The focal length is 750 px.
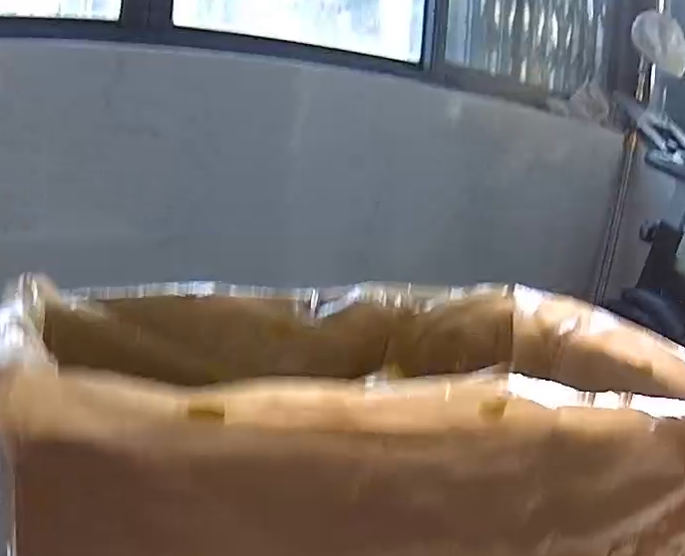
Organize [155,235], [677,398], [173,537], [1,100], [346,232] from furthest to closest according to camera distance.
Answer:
[346,232] → [155,235] → [1,100] → [677,398] → [173,537]

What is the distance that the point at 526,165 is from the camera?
6.288ft

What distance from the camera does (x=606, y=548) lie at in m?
0.259

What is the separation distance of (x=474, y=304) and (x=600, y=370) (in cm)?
9.4

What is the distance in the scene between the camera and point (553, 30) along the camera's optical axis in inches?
83.00

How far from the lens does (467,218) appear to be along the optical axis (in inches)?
72.77

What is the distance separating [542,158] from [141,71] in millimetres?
1068

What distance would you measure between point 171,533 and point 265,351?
0.684 feet

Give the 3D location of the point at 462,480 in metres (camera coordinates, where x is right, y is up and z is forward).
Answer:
(0.038, -0.061, 0.223)

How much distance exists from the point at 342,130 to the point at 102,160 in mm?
532

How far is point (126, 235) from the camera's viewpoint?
142.9 cm

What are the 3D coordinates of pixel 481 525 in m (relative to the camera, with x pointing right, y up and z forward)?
(0.046, -0.078, 0.230)

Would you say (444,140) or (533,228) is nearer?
(444,140)

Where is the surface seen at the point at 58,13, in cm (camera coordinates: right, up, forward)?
(-57.0, 57.8, 142.8)

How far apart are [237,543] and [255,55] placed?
1.426m

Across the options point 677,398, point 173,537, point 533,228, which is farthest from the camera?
point 533,228

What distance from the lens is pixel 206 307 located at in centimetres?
39.0

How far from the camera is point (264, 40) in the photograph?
1.639 meters

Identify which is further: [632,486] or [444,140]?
[444,140]

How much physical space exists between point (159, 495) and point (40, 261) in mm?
1274

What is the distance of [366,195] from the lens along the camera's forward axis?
1692 millimetres

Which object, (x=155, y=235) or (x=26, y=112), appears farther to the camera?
(x=155, y=235)

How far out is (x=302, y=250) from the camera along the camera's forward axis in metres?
1.635
